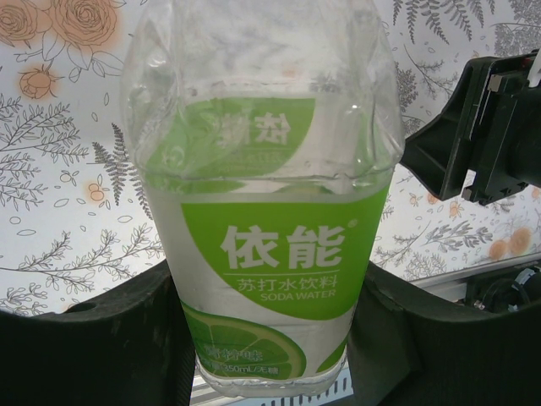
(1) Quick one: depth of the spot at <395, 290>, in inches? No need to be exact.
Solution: 3 inches
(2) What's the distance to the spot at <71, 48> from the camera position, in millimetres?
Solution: 224 millimetres
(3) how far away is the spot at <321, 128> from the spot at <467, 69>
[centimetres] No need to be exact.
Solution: 20 centimetres
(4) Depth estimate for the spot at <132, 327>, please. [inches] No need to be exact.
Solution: 3 inches
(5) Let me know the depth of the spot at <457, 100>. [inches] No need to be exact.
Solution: 9 inches
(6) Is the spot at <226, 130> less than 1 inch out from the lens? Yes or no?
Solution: no
